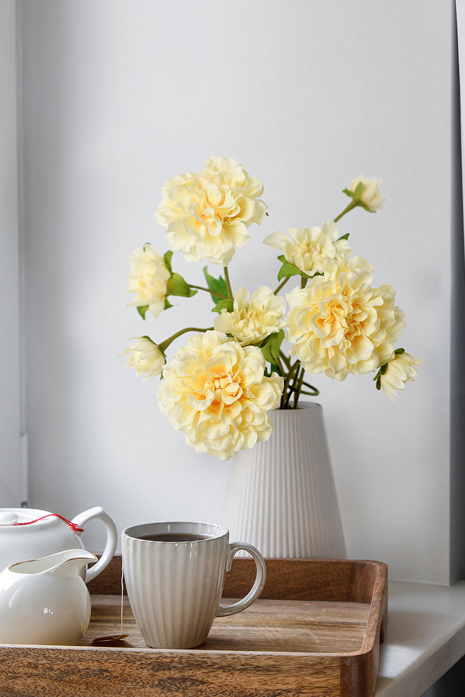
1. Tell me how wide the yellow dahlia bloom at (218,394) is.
~113 mm.
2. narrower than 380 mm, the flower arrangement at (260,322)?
Yes.
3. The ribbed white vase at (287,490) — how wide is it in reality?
~113 mm.
